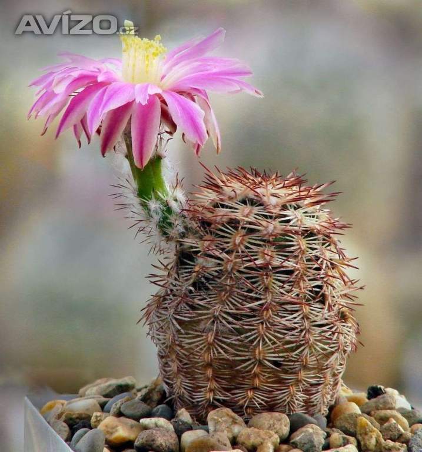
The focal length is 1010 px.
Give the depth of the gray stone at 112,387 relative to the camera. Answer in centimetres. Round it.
32cm.
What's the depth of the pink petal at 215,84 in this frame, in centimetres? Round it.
26cm or so.
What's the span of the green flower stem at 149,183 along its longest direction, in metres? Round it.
close to 0.03m
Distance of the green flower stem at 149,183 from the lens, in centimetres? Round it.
Roughly 27cm from the viewpoint.
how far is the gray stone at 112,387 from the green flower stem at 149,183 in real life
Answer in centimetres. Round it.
My estimate is 8cm.
